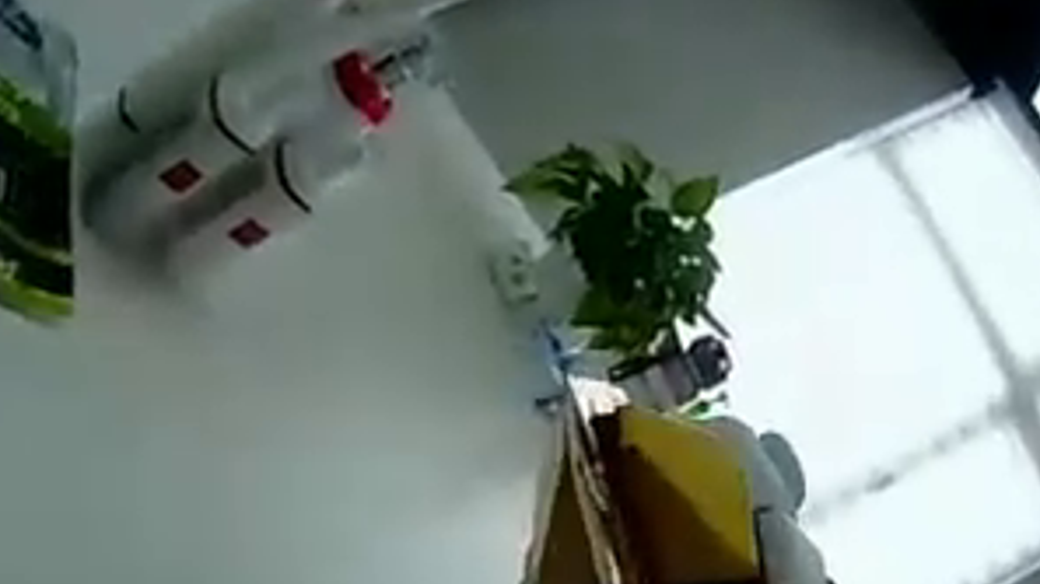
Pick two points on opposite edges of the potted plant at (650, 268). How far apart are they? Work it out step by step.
Actual size ≈ 30.2 cm
Edge pixels: (601, 159), (677, 328)
Size in pixels = √((677 − 601)² + (328 − 159)²) = 185 px
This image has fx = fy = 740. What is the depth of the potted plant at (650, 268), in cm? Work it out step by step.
Depth = focal length × actual size / size in pixels = 740 × 30.2 / 185 = 120.8 cm
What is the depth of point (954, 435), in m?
2.428
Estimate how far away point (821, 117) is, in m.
2.796
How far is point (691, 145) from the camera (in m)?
2.803
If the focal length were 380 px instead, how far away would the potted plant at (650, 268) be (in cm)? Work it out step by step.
Depth = focal length × actual size / size in pixels = 380 × 30.2 / 185 = 62.0 cm
